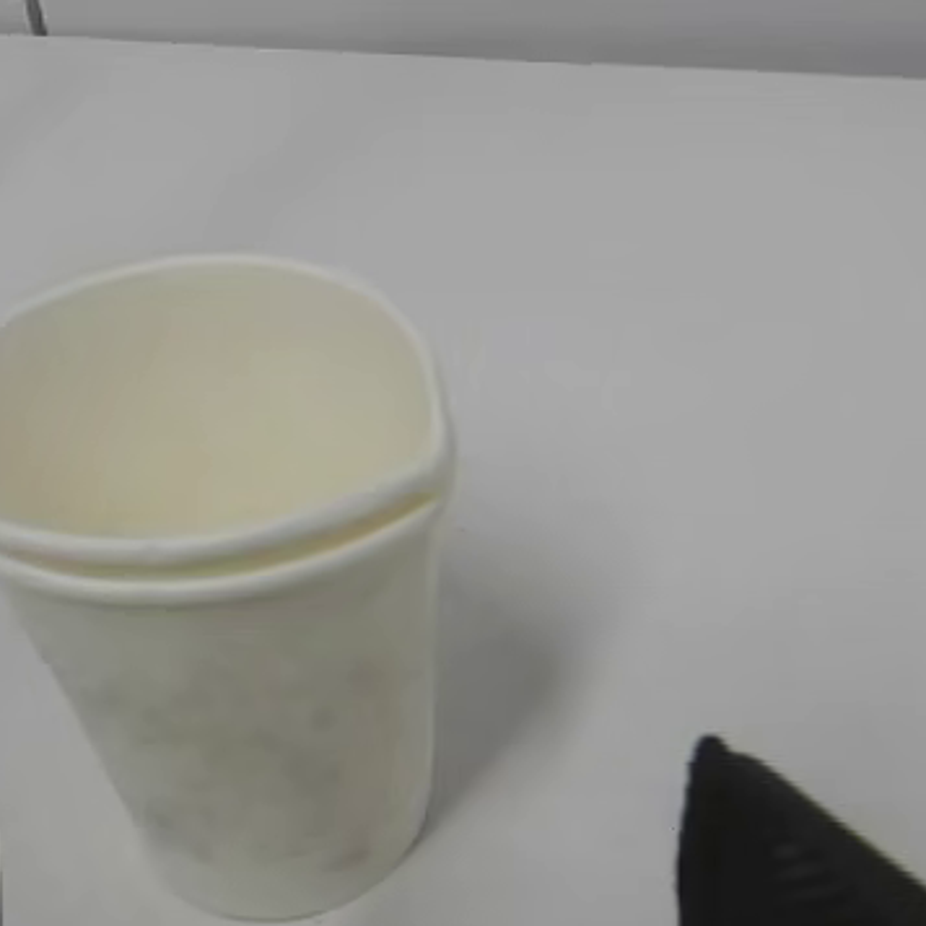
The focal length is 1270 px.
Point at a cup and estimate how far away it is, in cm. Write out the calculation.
Pixel: (190, 455)
Opposite edges: (87, 282), (421, 816)
Size in the image = sqrt((421 - 87)**2 + (816 - 282)**2) = 630 px
Real size ~ 10.3 cm
Depth = focal length * real size / size in the image = 1270 * 10.3 / 630 = 20.8 cm
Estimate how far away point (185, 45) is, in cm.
53.2
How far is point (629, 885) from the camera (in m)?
0.21
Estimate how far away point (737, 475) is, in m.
0.28
